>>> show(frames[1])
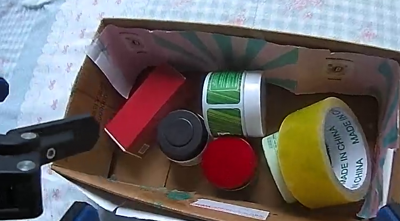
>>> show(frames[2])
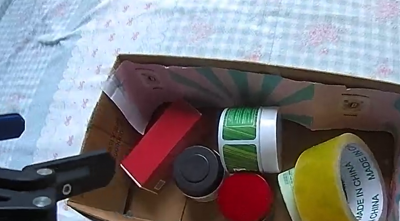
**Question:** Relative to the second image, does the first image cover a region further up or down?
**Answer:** down

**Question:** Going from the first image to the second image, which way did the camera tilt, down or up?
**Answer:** up

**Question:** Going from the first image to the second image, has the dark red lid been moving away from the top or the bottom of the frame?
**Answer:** the top

